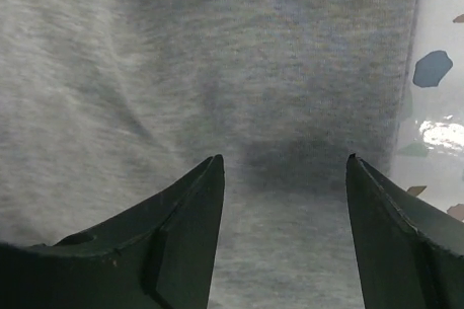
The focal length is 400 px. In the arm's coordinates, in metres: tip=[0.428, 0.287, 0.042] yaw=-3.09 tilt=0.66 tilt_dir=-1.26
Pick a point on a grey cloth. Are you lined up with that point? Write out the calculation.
Grey cloth: at (159, 20)
Spot straight below the gripper: (290, 155)
Error right in the image ≈ -0.052 m
Error up in the image ≈ 0.053 m
Image right, in the arm's axes = (cos(yaw), sin(yaw)) = (cos(-3.09), sin(-3.09)) = (-0.999, -0.052)
Image up, in the arm's axes = (-sin(yaw), cos(yaw)) = (0.052, -0.999)
Move = error right × image right + error up × image up = -0.052 × (-0.999, -0.052) + 0.053 × (0.052, -0.999) = (0.055, -0.050) m
Target = tip + move = (0.428, 0.287) + (0.055, -0.050) = (0.483, 0.237) m
Distance to move = √(0.055² + (-0.050)²) = 0.074 m
Lined up (within 0.02 m)? 0.074 ≥ 0.02, so no
